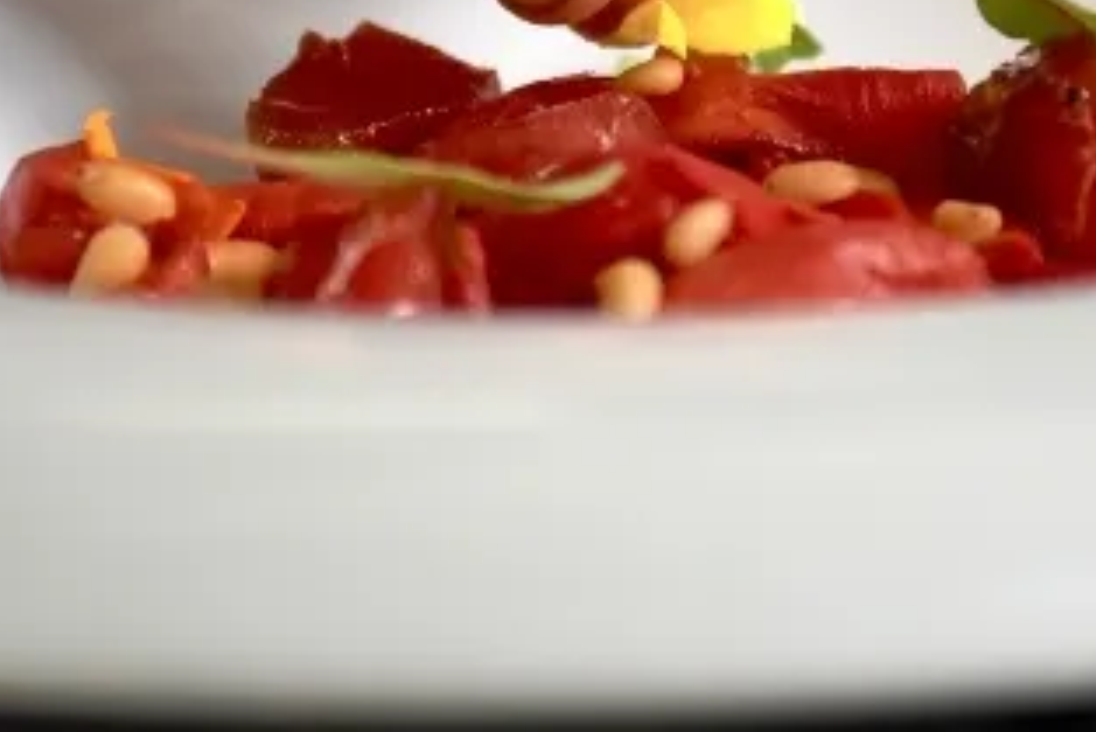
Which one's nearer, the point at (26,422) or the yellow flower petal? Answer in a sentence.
Of the point at (26,422) and the yellow flower petal, the camera is closer to the point at (26,422).

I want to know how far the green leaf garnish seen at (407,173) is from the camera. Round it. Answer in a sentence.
The camera's distance to the green leaf garnish seen at (407,173) comes out to 32 cm.

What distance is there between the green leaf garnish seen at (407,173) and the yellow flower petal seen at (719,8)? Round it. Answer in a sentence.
The green leaf garnish seen at (407,173) and the yellow flower petal seen at (719,8) are 5 cm apart.

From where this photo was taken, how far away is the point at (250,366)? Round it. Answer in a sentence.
The point at (250,366) has a depth from the camera of 25 cm.

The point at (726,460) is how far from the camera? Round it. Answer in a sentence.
The estimated depth of the point at (726,460) from the camera is 24 cm.

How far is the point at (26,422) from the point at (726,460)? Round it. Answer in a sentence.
Taking depth into account, the point at (26,422) and the point at (726,460) are 4 cm apart.

